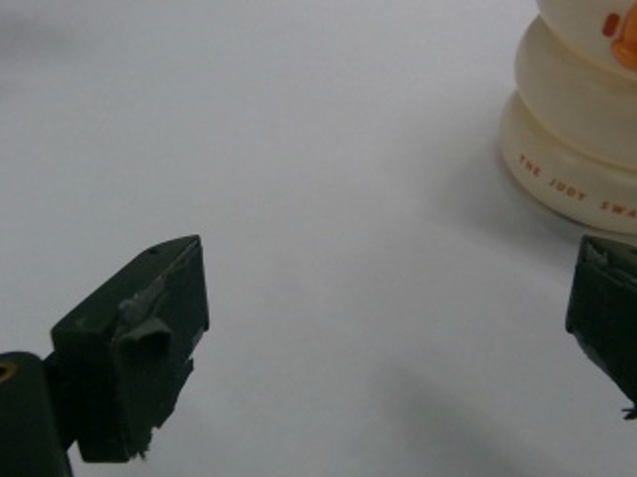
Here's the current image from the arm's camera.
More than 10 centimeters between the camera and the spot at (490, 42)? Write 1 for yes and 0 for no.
1

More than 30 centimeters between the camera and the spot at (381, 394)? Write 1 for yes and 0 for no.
0

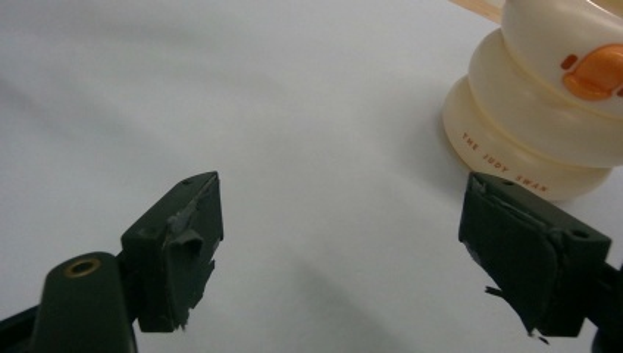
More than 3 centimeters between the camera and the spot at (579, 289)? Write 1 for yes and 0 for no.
1

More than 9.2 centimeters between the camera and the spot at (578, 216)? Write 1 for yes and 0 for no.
1

